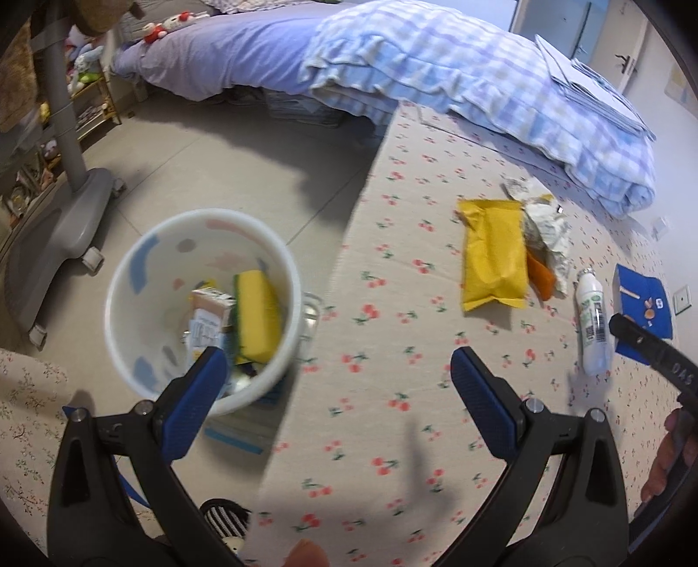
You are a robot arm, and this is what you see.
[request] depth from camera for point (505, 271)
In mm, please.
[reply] About 188 mm
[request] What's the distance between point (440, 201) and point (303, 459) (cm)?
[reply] About 26.0 cm
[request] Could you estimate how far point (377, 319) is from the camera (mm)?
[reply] About 193 mm
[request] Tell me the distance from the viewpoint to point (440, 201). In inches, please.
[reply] About 10.2 in
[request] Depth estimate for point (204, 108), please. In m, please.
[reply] About 0.905 m
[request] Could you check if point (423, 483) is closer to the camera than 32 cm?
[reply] Yes
